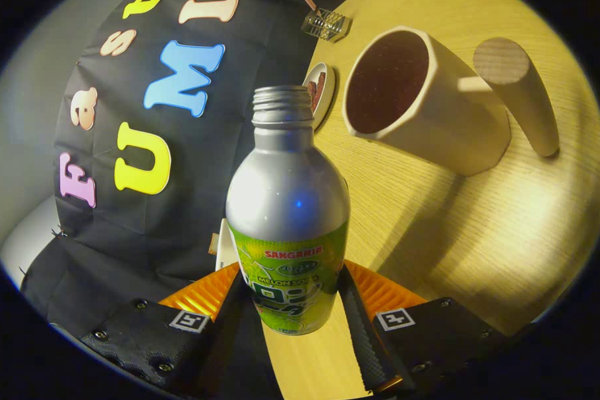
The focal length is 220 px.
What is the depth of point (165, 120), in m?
0.652
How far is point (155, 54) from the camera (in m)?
0.560
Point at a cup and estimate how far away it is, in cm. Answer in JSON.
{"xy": [388, 109], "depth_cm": 13.5}
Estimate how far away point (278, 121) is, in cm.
8.4
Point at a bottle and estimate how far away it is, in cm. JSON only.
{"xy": [289, 192], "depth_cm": 8.5}
